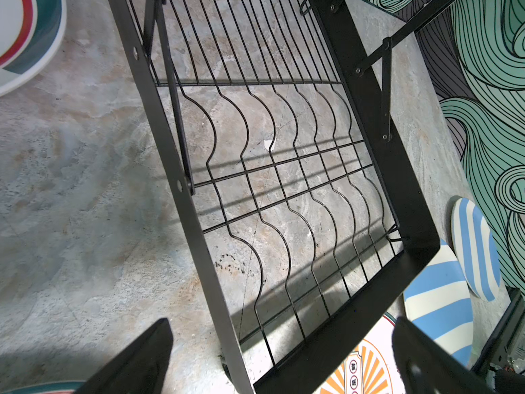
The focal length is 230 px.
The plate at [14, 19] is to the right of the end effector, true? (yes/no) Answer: no
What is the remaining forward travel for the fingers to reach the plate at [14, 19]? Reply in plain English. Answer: The gripper's remaining advance to be level with the plate at [14, 19] is 14 cm.
